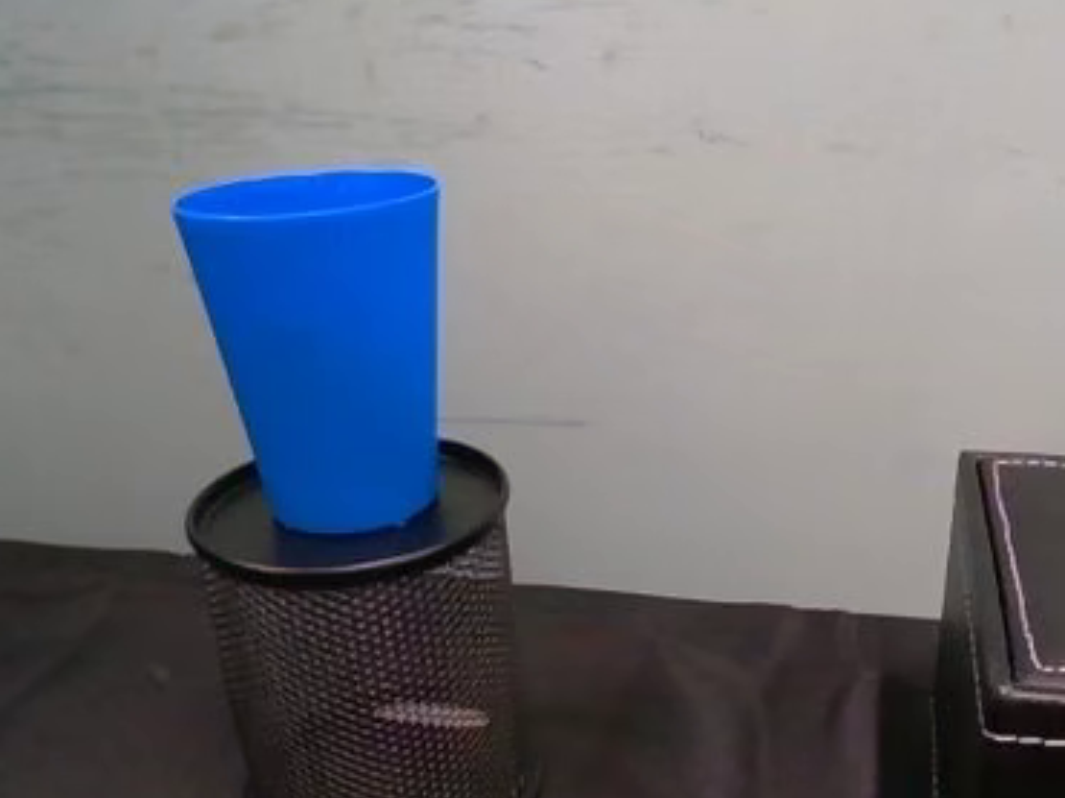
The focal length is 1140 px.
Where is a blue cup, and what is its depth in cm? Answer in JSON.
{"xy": [315, 263], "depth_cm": 24.8}
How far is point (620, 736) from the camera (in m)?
0.364
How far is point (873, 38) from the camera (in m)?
0.612
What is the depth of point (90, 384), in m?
0.803
